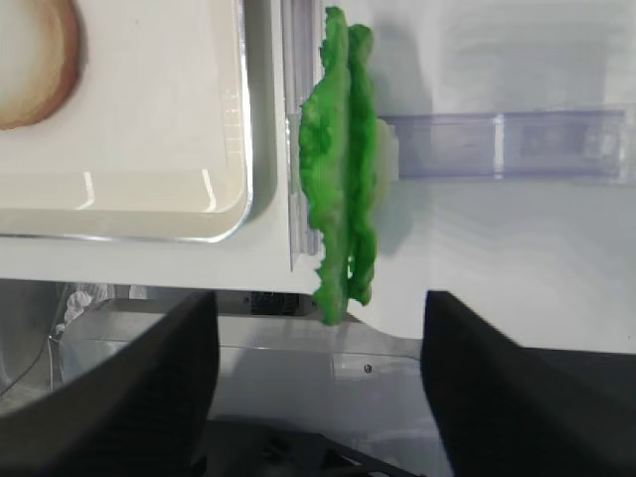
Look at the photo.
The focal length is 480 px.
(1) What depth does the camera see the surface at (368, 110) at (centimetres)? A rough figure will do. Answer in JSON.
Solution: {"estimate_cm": 16}
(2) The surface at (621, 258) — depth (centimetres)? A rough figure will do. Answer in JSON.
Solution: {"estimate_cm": 26}
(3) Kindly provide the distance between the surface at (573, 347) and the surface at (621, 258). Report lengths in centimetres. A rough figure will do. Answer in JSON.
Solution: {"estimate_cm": 6}
